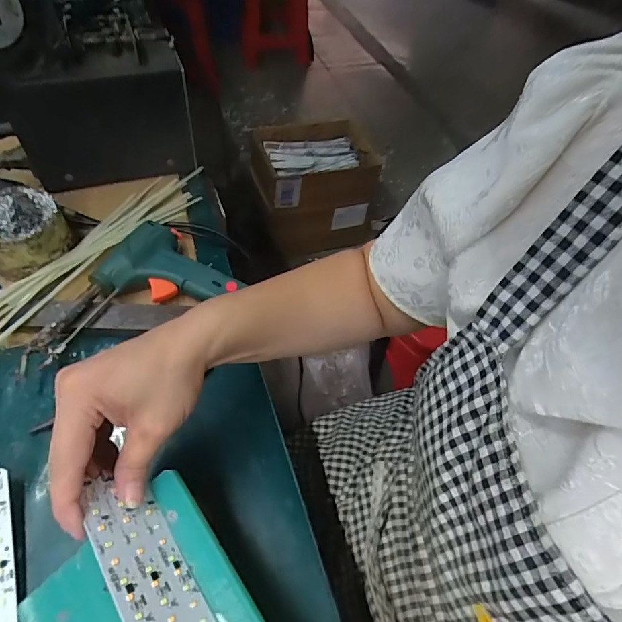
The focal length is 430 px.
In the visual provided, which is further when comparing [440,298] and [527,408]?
[440,298]

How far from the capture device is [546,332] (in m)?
0.222

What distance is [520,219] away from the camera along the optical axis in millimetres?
240

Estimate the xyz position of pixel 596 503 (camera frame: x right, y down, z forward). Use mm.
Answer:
(126, 85, 189)

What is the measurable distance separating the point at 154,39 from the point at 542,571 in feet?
1.857

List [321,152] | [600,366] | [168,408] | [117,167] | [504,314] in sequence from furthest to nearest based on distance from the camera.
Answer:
[321,152] → [117,167] → [168,408] → [504,314] → [600,366]

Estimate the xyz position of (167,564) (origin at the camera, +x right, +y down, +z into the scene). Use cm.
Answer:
(-8.6, 15.1, 25.5)

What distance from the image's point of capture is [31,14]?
1.258 feet

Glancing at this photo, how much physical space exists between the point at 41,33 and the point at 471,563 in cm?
55.4

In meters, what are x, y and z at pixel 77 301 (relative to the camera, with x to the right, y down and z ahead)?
(-0.223, -0.009, 0.409)

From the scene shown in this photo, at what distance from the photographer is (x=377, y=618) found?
0.392 metres

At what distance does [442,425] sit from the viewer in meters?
0.272

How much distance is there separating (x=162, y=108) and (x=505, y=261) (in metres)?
0.422

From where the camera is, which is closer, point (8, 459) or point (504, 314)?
point (504, 314)

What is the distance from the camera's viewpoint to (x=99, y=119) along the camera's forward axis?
474mm

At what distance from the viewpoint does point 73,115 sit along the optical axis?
0.462 metres

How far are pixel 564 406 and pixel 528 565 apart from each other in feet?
0.252

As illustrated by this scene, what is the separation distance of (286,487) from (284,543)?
1.60 inches

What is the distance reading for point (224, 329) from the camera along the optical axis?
0.292m

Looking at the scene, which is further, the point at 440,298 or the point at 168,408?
the point at 440,298

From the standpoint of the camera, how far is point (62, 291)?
43.0cm

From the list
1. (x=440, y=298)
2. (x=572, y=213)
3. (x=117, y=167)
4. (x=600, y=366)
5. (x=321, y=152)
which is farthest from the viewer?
(x=321, y=152)

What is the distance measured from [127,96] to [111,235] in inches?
5.97
